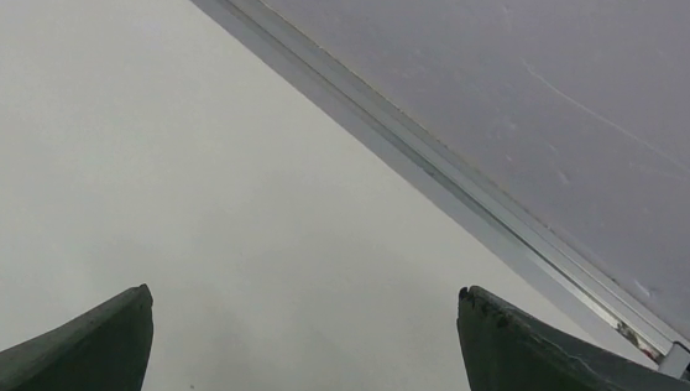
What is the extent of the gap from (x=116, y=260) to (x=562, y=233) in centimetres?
26.2

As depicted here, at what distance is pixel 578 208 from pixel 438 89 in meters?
0.113

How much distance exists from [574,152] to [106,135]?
0.841 feet

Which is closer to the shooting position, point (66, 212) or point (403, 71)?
point (66, 212)

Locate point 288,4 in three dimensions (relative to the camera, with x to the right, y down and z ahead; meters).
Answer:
(-0.043, -0.143, 0.410)

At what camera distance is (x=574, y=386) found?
0.085 m

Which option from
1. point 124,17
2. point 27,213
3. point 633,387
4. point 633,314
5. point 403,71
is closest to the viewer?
point 633,387

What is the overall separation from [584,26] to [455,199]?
0.104 m

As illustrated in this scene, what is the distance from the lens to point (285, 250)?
249 millimetres

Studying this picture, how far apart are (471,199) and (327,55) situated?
14.9 cm

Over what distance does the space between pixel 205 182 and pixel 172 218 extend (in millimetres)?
27

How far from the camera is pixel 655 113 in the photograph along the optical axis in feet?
0.893

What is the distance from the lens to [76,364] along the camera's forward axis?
0.095m

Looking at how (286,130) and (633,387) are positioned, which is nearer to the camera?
(633,387)

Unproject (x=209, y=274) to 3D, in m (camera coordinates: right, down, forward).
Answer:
(-0.061, 0.035, 0.234)

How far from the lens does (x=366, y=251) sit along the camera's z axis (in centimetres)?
25.7

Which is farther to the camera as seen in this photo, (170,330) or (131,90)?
(131,90)

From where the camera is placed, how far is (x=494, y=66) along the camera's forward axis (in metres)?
0.320

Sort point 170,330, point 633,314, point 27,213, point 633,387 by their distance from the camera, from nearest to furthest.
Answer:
point 633,387 → point 170,330 → point 27,213 → point 633,314

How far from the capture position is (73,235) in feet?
0.766

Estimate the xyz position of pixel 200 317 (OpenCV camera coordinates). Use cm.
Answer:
(-6.1, 5.2, 22.0)

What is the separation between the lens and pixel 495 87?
327 millimetres

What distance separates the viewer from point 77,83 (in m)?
0.292
